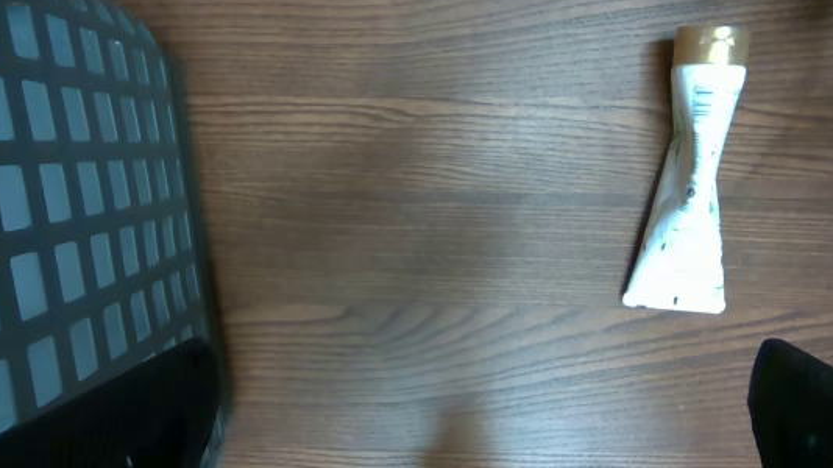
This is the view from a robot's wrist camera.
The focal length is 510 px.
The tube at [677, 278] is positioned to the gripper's right.
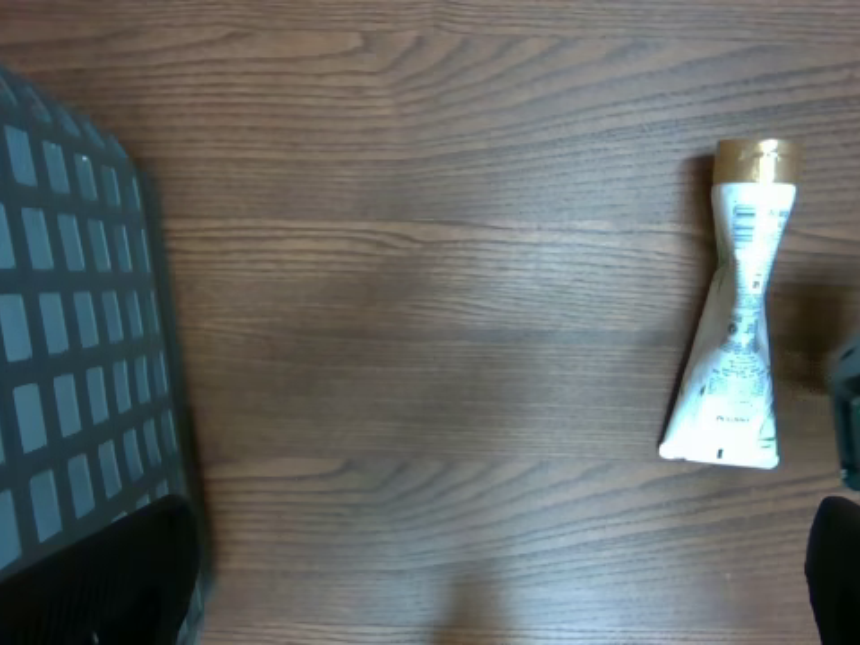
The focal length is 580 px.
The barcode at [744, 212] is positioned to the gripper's right.
